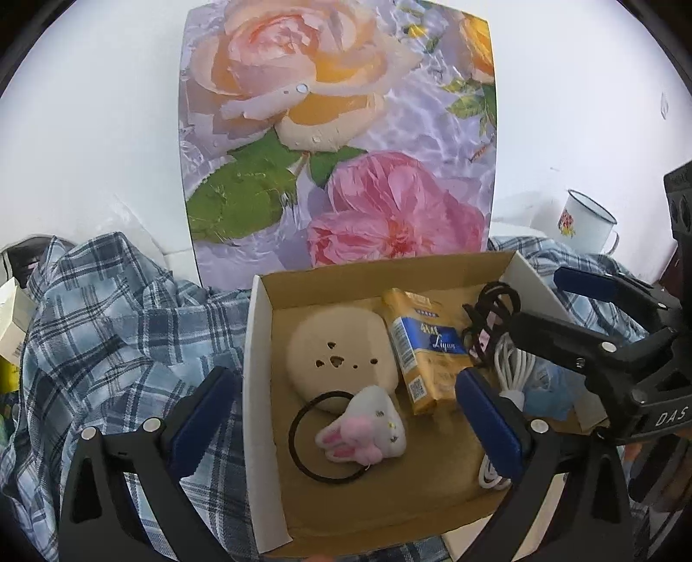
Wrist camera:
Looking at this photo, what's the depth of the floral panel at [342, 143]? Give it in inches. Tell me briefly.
The camera is separated from the floral panel at [342, 143] by 8 inches.
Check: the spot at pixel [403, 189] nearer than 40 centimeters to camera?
yes
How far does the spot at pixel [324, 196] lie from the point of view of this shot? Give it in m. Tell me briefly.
The distance from the camera to the spot at pixel [324, 196] is 0.21 meters.
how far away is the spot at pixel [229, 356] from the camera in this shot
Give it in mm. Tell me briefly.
The distance from the camera to the spot at pixel [229, 356] is 176 millimeters.
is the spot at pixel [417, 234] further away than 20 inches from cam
no
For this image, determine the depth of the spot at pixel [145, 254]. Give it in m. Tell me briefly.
Relative to the camera, the spot at pixel [145, 254] sits at a depth of 0.24 meters.
